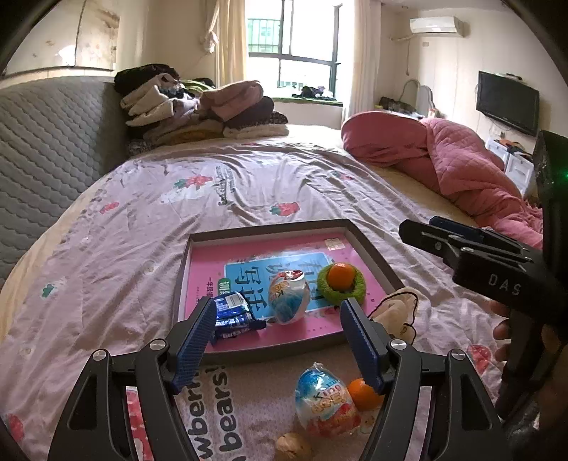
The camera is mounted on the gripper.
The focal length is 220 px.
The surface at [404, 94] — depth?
234.3cm.
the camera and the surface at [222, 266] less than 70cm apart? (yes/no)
Yes.
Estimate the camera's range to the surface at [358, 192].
57.4cm.
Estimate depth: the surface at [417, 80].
202.5cm.
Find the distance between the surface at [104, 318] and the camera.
23.2cm.
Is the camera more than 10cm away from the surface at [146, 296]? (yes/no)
Yes.
